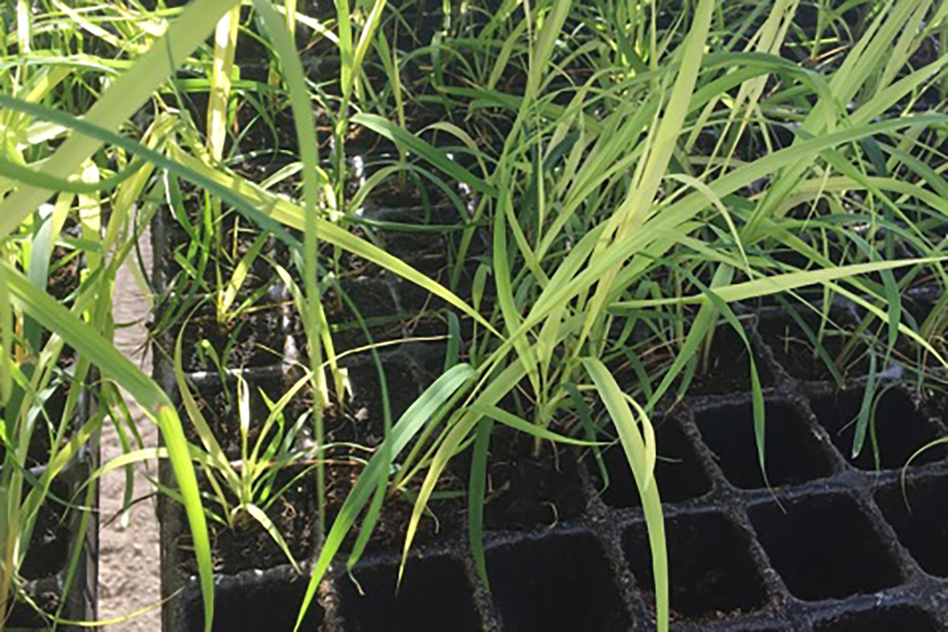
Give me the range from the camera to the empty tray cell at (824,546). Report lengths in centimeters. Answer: 53.6cm
